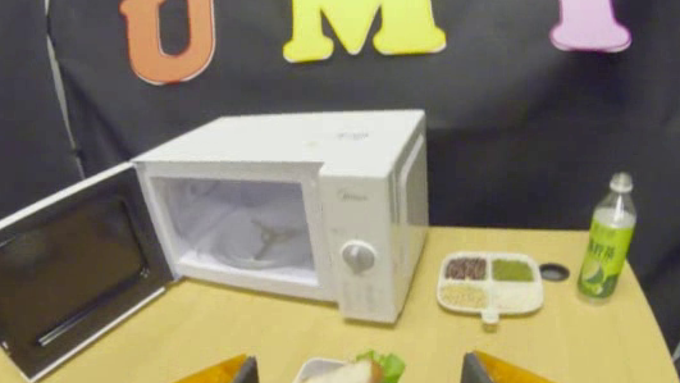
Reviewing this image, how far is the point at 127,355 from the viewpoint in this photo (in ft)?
1.583

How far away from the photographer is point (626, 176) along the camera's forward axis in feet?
1.463

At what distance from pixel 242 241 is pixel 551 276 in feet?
1.697

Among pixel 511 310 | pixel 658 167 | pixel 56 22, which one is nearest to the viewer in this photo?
pixel 511 310

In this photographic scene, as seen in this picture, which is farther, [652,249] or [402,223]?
[652,249]

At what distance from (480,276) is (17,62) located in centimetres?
122.8

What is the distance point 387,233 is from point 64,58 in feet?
3.930

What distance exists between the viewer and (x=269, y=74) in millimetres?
894

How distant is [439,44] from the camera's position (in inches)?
30.46

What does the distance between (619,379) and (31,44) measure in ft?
4.797

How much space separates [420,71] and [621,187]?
49.4cm

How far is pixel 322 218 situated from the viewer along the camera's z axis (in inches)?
20.11

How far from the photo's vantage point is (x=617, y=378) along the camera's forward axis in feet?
1.167

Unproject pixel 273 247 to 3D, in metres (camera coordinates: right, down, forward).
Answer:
(-0.111, 0.106, 0.674)

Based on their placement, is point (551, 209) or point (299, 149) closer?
point (299, 149)

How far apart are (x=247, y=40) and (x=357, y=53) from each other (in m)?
0.254

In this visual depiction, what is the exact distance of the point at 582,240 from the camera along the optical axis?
684 millimetres

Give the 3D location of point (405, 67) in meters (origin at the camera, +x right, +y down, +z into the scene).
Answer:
(0.134, -0.292, 0.810)

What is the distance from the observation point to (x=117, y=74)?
993 mm

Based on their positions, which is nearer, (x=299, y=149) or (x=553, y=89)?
(x=299, y=149)

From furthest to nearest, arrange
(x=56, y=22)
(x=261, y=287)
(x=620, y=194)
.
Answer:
(x=56, y=22)
(x=261, y=287)
(x=620, y=194)

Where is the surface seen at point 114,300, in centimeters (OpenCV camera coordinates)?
(-34.6, 18.6, 54.3)

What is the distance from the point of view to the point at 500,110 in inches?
30.50
